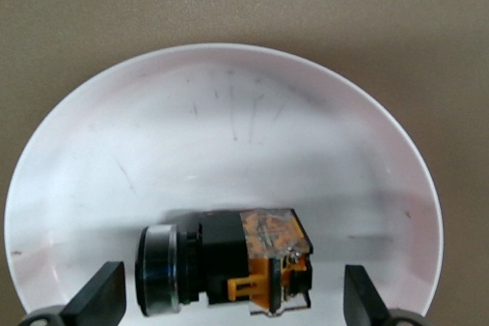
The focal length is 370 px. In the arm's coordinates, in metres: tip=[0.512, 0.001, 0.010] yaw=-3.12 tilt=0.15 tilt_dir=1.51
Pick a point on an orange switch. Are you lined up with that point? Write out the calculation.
Orange switch: at (258, 284)
Going straight down, the gripper lands at: (238, 273)
Error right in the image ≈ 0.009 m
Error up in the image ≈ 0.010 m, ignoring height (the point only appears below the landing spot because of the viewpoint)
Image right, in the arm's axes = (cos(yaw), sin(yaw)) = (cos(-3.12), sin(-3.12)) = (-1.000, -0.022)
Image up, in the arm's axes = (-sin(yaw), cos(yaw)) = (0.022, -1.000)
Move = error right × image right + error up × image up = 0.009 × (-1.000, -0.022) + 0.010 × (0.022, -1.000) = (-0.009, -0.010) m
Target = tip + move = (0.512, 0.001) + (-0.009, -0.010) = (0.503, -0.009) m
Distance to move = √((-0.009)² + (-0.010)²) = 0.013 m
Lined up (within 0.02 m)? 0.013 < 0.02, so yes
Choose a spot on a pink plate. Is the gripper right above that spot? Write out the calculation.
Pink plate: at (223, 126)
Going straight down, the gripper lands at: (238, 273)
Error right in the image ≈ -0.006 m
Error up in the image ≈ 0.064 m
Image right, in the arm's axes = (cos(yaw), sin(yaw)) = (cos(-3.12), sin(-3.12)) = (-1.000, -0.022)
Image up, in the arm's axes = (-sin(yaw), cos(yaw)) = (0.022, -1.000)
Move = error right × image right + error up × image up = -0.006 × (-1.000, -0.022) + 0.064 × (0.022, -1.000) = (0.007, -0.064) m
Target = tip + move = (0.512, 0.001) + (0.007, -0.064) = (0.519, -0.063) m
Distance to move = √(0.007² + (-0.064)²) = 0.064 m
Lined up (within 0.02 m)? 0.064 ≥ 0.02, so no
